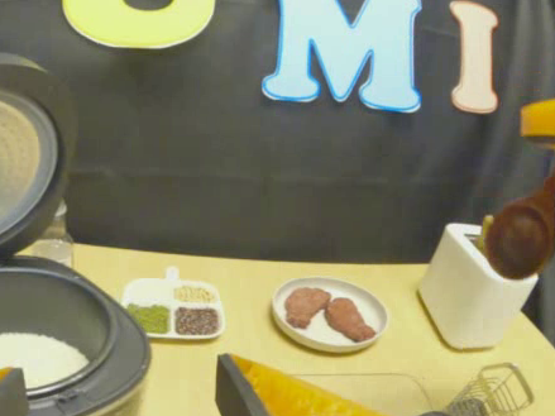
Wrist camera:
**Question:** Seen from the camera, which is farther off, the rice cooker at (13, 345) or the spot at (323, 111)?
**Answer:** spot at (323, 111)

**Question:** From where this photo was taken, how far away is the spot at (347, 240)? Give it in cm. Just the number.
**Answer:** 97.4

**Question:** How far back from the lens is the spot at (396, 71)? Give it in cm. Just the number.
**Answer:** 84.1

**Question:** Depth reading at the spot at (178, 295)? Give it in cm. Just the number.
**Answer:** 66.9

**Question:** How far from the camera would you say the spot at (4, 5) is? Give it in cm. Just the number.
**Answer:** 57.9

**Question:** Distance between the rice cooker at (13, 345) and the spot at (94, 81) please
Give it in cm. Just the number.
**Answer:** 58.4

